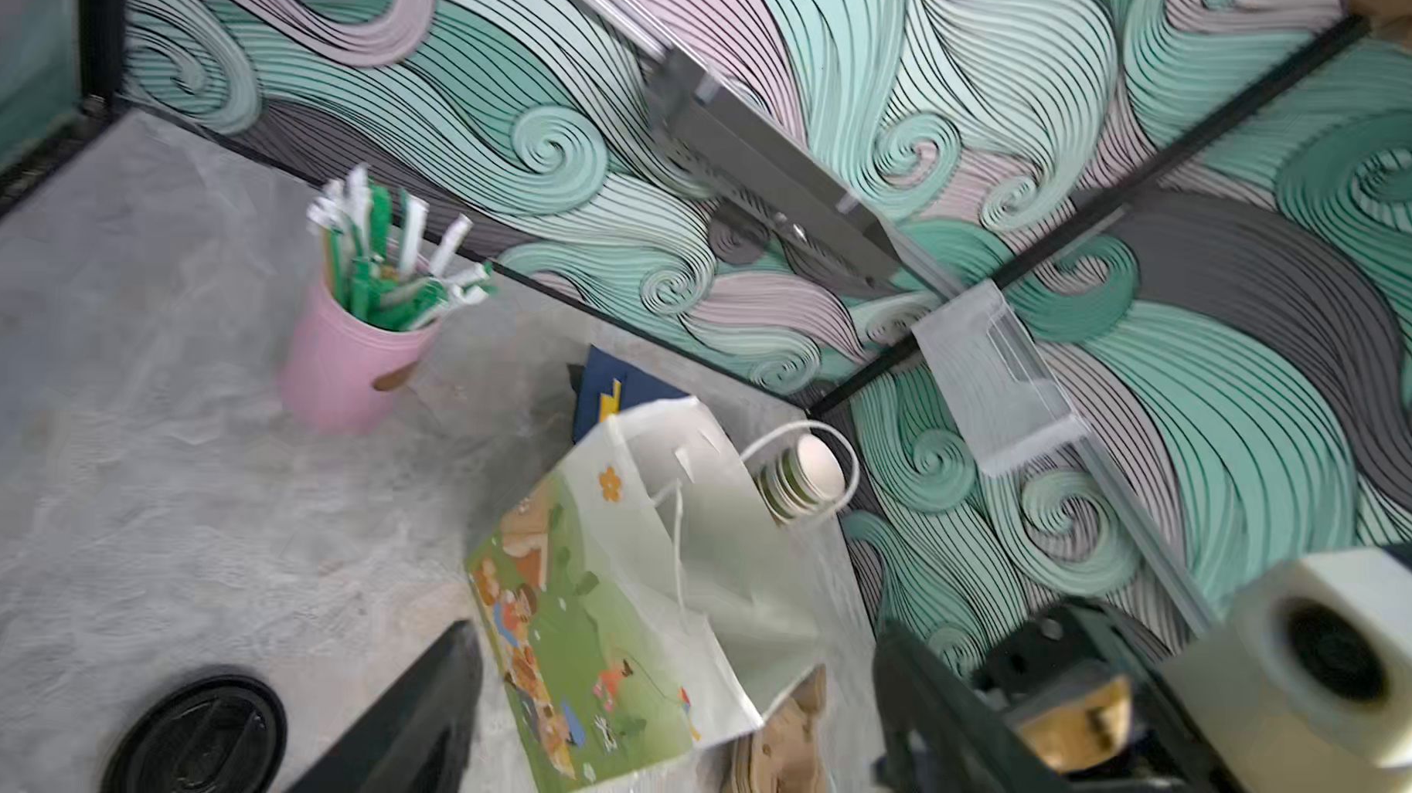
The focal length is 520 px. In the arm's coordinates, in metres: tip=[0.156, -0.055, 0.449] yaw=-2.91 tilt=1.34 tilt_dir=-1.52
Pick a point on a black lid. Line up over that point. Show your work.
Black lid: at (197, 733)
Spot straight below the gripper: below the picture
Error right in the picture: about -0.067 m
Error up in the picture: about 0.050 m
Picture right, in the arm's axes = (cos(yaw), sin(yaw)) = (cos(-2.91), sin(-2.91)) = (-0.973, -0.230)
Picture up, in the arm's axes = (-sin(yaw), cos(yaw)) = (0.230, -0.973)
Move = error right * picture right + error up * picture up = -0.067 * (-0.973, -0.230) + 0.050 * (0.230, -0.973) = (0.077, -0.033) m
Target = tip + move = (0.156, -0.055) + (0.077, -0.033) = (0.233, -0.088) m
Distance to move = sqrt(0.077^2 + (-0.033)^2) = 0.084 m
Lined up before moving (within 0.02 m)? 0.084 >= 0.02, so no
